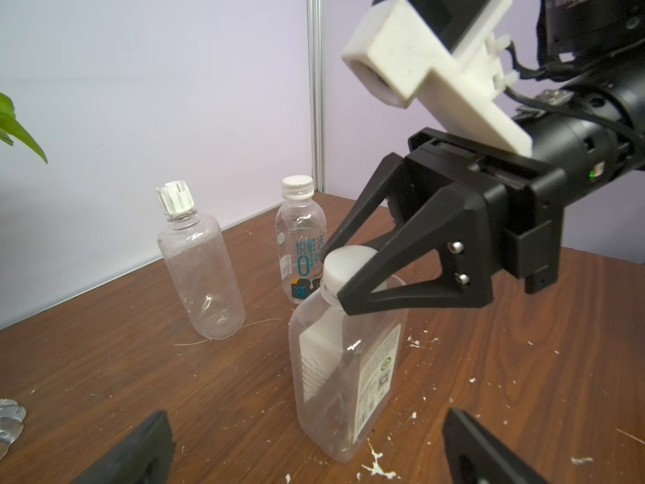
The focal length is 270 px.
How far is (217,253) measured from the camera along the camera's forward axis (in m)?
0.31

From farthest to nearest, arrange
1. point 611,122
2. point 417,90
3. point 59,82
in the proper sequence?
point 59,82
point 611,122
point 417,90

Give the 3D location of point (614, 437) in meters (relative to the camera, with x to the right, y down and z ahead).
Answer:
(0.253, 0.159, 0.243)

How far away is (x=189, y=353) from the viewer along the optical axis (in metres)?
0.31

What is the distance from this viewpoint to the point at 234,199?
2.096 feet

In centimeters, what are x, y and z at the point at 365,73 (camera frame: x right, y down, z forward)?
(1.7, -6.6, 12.2)

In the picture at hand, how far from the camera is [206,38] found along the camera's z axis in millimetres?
502

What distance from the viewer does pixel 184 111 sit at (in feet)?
1.67

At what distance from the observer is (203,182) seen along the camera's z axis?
0.57 m

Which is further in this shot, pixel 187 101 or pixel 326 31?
pixel 326 31

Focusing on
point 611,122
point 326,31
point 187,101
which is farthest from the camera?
point 326,31

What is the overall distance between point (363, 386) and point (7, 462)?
13.05 inches

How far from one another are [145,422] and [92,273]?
54.0 cm

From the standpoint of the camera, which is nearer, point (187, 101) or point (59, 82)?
point (59, 82)

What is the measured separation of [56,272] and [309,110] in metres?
0.63

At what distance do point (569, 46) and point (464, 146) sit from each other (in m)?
0.07

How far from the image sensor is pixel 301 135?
2.408 ft

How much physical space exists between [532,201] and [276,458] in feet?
0.82

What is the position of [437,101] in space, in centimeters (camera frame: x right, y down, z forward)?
(5.3, -6.1, 13.6)

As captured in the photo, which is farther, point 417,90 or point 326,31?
point 326,31

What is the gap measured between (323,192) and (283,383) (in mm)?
610

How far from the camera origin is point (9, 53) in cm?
33.9

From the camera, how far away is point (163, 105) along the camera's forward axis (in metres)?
0.48
